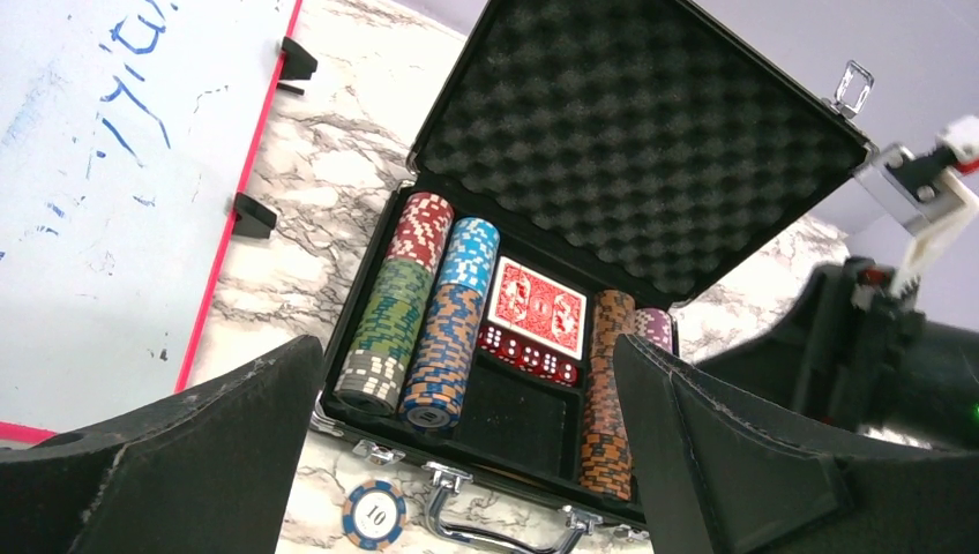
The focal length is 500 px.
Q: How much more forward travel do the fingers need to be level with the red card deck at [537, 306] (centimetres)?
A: 17.5 centimetres
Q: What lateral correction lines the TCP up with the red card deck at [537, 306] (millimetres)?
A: 45 millimetres right
